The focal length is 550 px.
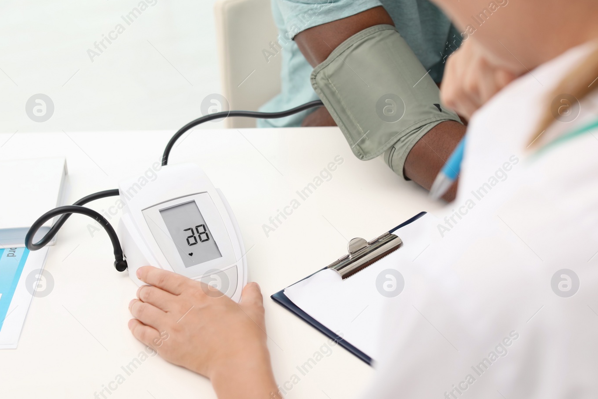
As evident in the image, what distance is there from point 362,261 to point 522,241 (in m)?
0.39

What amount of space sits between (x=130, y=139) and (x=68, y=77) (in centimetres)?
175

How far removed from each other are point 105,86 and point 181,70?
36cm

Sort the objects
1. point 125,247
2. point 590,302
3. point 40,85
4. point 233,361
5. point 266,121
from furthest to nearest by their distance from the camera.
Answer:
point 40,85
point 266,121
point 125,247
point 233,361
point 590,302

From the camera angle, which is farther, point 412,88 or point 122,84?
point 122,84

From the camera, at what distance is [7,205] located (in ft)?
2.46

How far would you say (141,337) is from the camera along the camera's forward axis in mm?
604

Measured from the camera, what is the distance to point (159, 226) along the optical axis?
0.67m

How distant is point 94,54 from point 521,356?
2.64 m

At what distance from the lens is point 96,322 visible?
0.63 metres

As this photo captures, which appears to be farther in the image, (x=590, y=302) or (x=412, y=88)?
(x=412, y=88)

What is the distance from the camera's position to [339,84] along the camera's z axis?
2.92 feet

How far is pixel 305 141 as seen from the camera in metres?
0.95

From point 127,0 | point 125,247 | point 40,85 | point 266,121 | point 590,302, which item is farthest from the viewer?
point 127,0

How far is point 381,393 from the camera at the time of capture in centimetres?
34

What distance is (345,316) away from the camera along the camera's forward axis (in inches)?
24.8

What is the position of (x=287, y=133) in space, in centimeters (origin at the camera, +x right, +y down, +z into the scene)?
(-2, -12, 97)

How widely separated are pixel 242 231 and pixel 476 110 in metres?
0.35

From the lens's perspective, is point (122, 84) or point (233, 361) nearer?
point (233, 361)

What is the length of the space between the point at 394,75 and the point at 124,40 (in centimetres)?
224

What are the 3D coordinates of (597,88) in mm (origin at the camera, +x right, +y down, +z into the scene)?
(158, -59, 288)

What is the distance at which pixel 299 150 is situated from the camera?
0.93 m

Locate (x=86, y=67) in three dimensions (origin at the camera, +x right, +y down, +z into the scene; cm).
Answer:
(-98, -61, 253)
